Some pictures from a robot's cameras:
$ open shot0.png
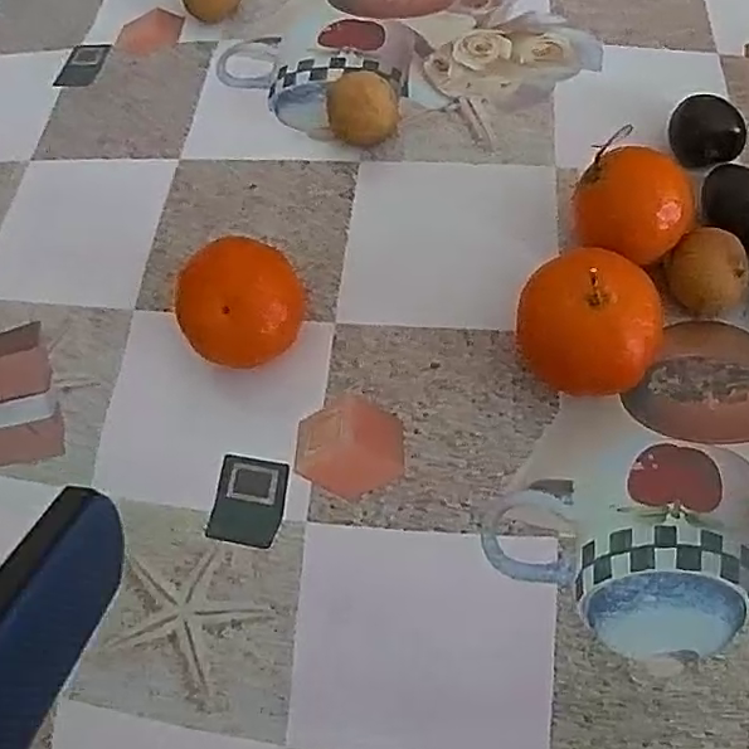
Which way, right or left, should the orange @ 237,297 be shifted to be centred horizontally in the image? right
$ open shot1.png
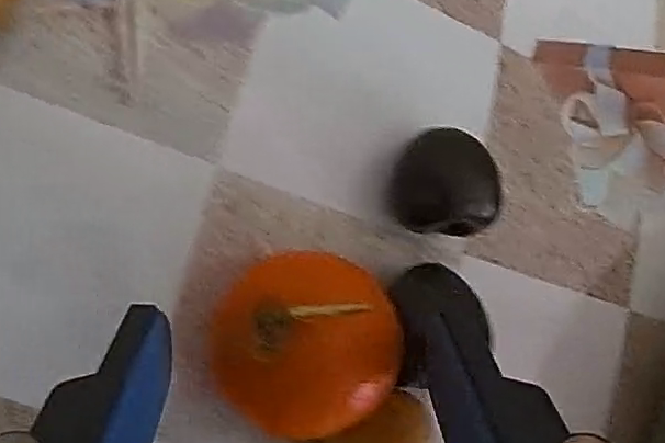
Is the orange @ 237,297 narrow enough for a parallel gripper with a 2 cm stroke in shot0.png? nope
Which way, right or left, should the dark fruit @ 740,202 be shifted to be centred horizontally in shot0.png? left
